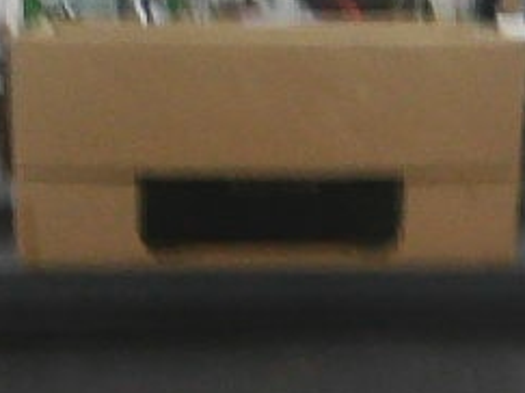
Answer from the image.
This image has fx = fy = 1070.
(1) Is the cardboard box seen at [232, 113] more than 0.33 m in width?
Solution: no
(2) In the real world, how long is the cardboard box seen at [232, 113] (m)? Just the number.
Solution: 0.442
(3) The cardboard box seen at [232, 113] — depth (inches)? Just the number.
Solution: 36.7
